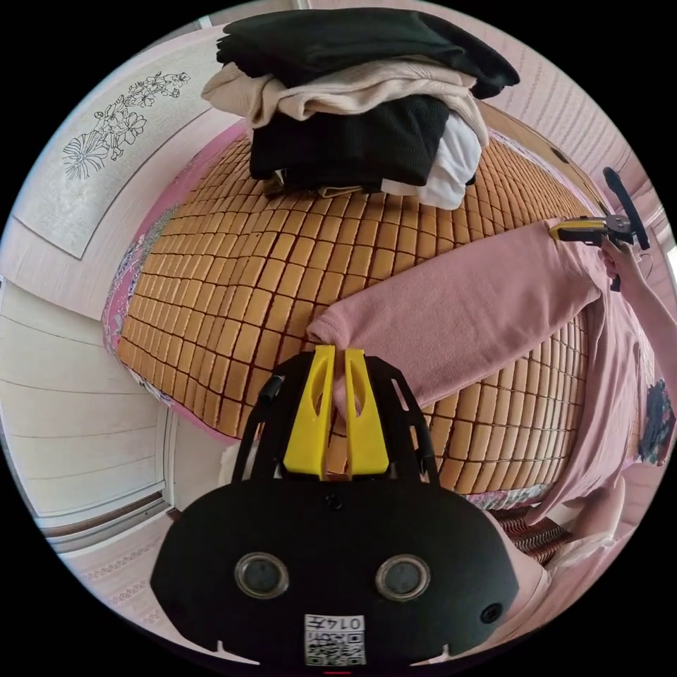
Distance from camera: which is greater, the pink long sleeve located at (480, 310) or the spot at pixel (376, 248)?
The spot at pixel (376, 248) is deeper.
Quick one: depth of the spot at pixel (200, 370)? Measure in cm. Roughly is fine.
Around 18 centimeters.
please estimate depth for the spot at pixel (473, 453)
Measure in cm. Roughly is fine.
Around 15 centimeters.
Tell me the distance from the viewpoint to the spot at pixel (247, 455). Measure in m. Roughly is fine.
0.06 meters or so.
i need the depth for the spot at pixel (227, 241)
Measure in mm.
That's 208 millimeters.
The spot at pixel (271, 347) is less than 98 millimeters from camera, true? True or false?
False
